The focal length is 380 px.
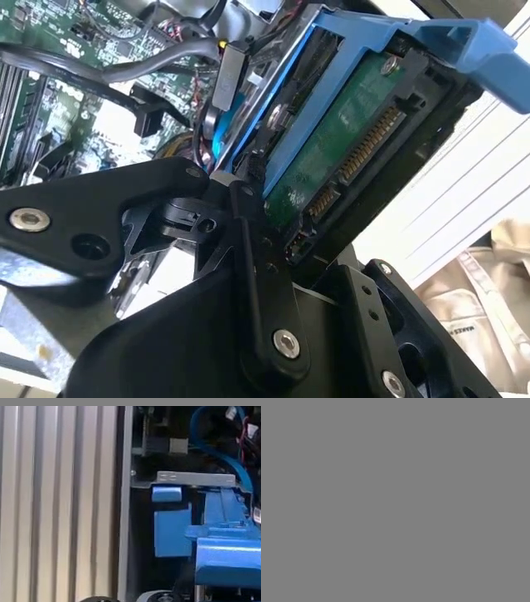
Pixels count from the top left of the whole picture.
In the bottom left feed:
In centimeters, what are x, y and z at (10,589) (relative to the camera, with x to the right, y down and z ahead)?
(-11.7, 8.3, 40.7)

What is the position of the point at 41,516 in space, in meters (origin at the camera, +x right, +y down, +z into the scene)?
(-0.086, 0.011, 0.391)

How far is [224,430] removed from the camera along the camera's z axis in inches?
10.45

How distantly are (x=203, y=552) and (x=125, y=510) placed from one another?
9.4cm

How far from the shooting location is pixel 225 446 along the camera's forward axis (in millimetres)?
265

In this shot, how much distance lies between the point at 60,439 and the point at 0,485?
0.076 meters

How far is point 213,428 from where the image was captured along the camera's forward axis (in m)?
0.274

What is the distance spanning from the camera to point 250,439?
9.84 inches

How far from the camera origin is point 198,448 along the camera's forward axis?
0.263 metres

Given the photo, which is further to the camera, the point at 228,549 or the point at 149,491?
the point at 149,491

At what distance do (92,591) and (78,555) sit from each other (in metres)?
0.039

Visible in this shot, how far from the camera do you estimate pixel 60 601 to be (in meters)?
0.400

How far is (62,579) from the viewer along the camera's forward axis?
1.301 ft

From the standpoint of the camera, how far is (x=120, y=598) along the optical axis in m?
0.208

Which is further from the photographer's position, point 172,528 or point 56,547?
point 56,547

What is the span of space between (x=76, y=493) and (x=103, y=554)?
0.065 meters

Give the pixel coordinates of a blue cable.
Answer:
[244,470]

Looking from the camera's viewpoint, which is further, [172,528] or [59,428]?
[59,428]
